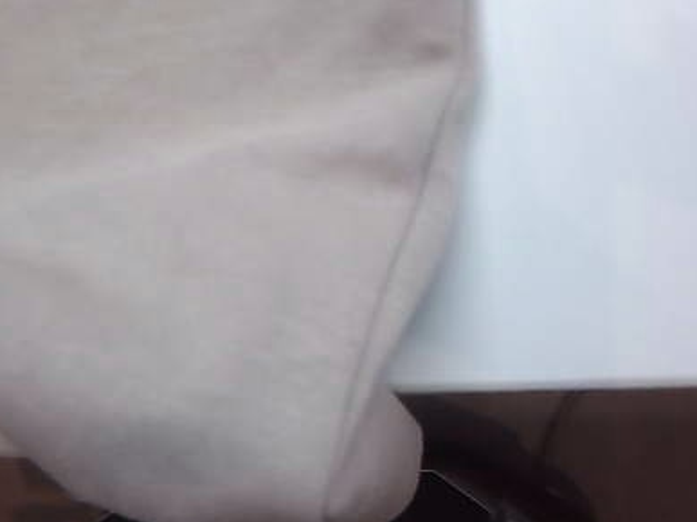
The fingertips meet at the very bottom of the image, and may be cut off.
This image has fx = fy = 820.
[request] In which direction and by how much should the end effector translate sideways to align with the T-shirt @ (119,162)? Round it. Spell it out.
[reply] Left: two centimetres
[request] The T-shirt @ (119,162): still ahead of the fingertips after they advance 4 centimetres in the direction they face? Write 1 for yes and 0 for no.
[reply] 1
